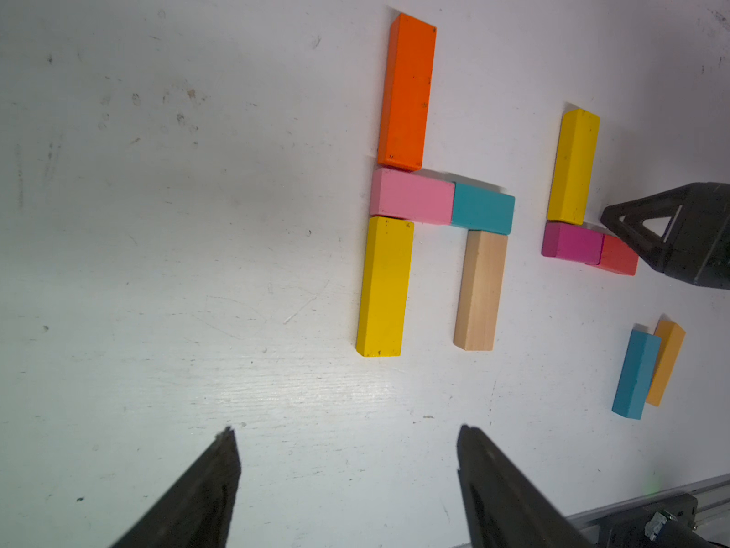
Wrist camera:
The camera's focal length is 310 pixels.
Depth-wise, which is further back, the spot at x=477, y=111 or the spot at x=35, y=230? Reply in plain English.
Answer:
Looks like the spot at x=477, y=111.
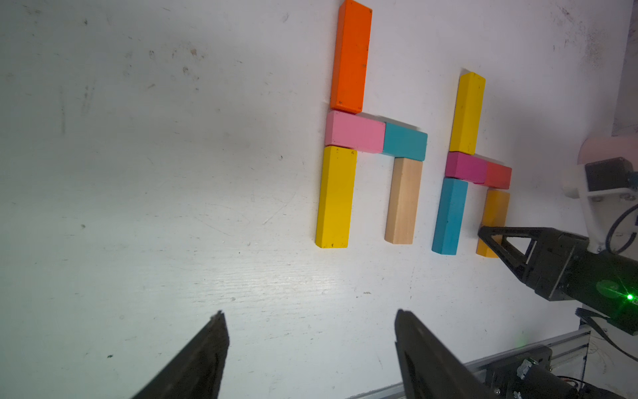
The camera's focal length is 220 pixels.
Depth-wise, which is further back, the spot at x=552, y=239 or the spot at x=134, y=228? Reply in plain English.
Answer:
Looks like the spot at x=552, y=239.
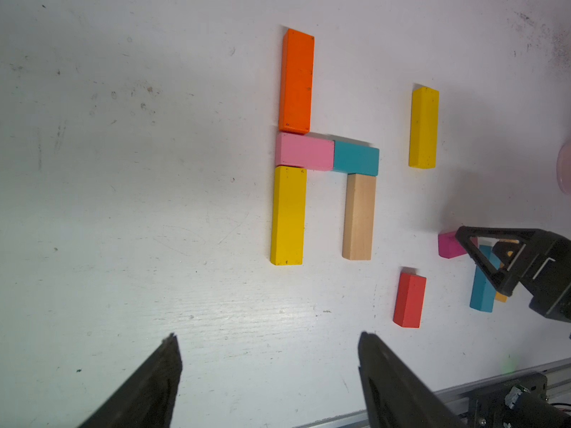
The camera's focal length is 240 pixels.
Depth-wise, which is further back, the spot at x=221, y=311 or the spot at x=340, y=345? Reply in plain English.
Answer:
Looks like the spot at x=340, y=345.
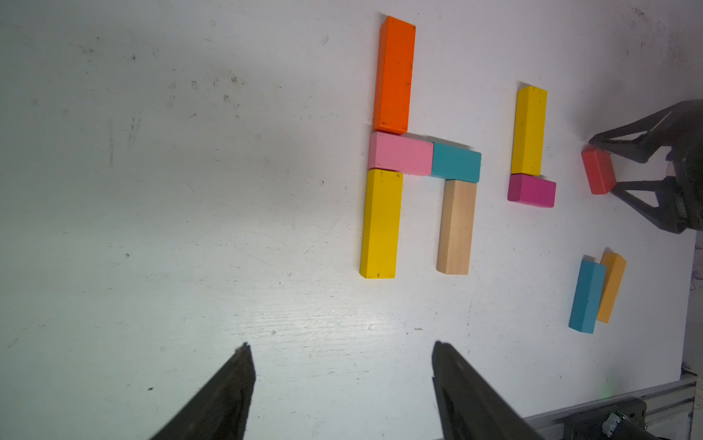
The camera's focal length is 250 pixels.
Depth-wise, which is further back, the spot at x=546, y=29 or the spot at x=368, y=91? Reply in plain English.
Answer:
Looks like the spot at x=546, y=29.
